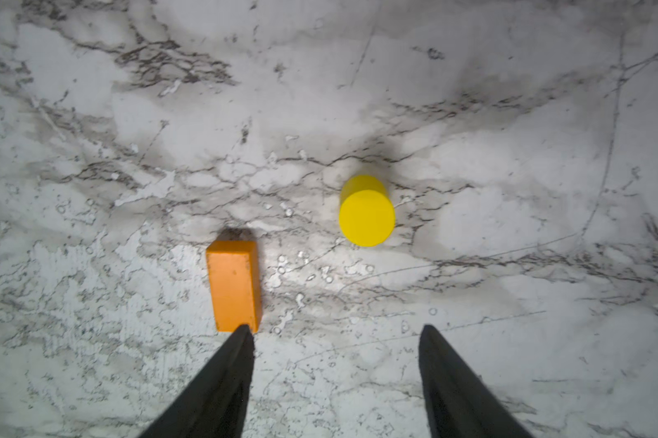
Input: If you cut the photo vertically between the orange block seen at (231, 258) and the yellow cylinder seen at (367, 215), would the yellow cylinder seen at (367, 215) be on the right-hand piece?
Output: Yes
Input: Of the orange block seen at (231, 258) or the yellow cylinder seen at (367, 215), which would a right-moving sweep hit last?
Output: The yellow cylinder
